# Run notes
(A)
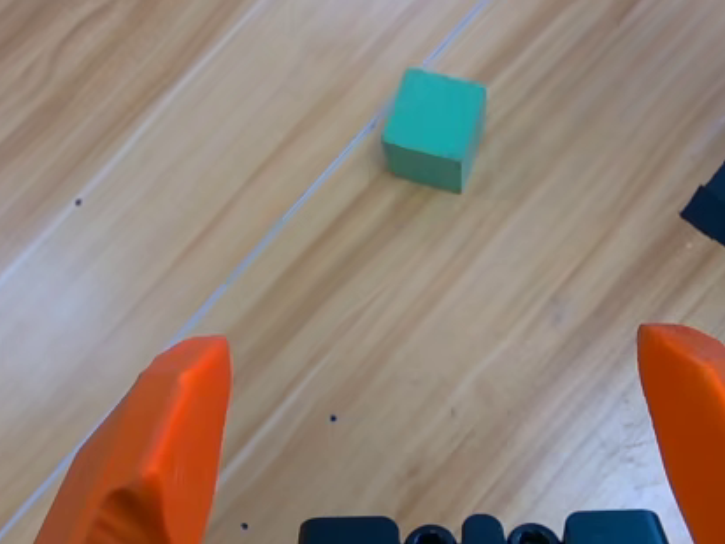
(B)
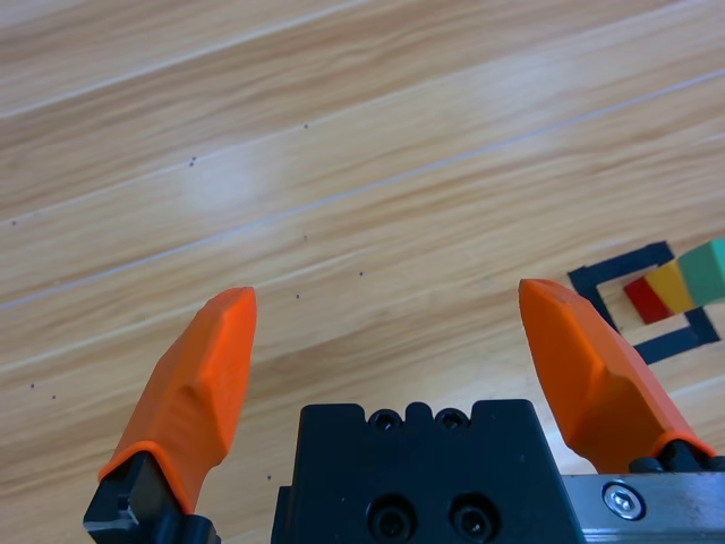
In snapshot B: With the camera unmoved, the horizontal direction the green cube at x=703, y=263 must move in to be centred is left.
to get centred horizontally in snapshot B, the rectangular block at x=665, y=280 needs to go left.
